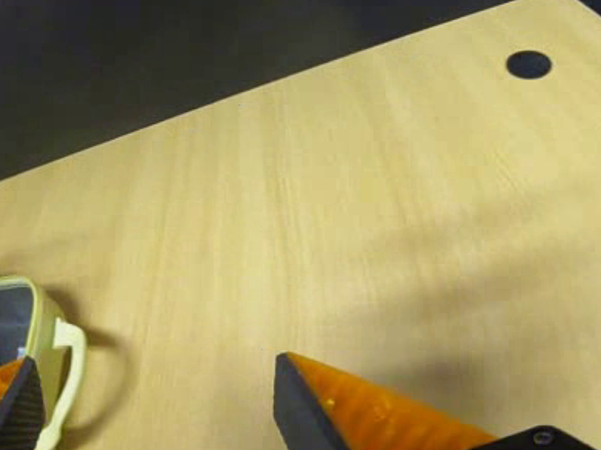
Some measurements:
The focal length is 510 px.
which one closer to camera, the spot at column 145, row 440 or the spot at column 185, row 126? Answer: The spot at column 145, row 440
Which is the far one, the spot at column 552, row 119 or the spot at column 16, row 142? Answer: The spot at column 16, row 142
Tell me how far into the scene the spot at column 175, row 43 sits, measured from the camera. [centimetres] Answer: 55 cm
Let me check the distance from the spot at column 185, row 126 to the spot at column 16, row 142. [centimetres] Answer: 26 cm
